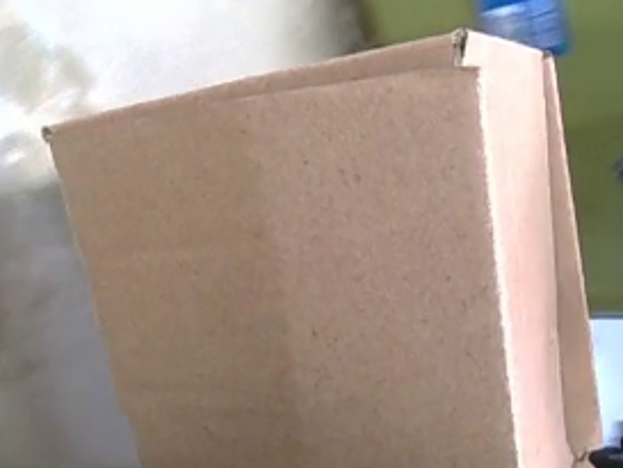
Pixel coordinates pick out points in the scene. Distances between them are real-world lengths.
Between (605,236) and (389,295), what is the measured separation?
0.286 metres

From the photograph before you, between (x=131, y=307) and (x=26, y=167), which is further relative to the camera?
(x=26, y=167)

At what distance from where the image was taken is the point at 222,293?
0.108 meters

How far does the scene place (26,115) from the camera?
0.707ft

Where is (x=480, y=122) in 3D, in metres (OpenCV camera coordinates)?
(0.018, -0.012, 0.095)

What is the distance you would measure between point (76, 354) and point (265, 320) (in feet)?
0.414

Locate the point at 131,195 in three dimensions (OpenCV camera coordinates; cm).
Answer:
(-2.2, -0.4, 11.2)

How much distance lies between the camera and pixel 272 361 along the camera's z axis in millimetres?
106

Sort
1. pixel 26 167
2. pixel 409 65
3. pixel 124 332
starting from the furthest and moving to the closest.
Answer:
pixel 26 167 → pixel 124 332 → pixel 409 65

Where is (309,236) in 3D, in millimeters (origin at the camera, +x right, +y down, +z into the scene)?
(0, 0, 102)

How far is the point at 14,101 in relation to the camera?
213mm

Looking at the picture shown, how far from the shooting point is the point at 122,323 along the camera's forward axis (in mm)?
117

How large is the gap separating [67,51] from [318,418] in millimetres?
155

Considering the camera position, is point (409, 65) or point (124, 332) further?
point (124, 332)

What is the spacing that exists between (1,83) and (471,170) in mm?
145

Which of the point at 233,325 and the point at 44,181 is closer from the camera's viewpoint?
the point at 233,325

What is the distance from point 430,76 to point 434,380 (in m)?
0.033

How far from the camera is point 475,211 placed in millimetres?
97

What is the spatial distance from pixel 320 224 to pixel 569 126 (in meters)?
0.262

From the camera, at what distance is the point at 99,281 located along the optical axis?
4.63 inches

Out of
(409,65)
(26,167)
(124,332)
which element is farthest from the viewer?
(26,167)

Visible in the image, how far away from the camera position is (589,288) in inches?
15.03

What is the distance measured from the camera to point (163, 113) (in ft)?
0.354
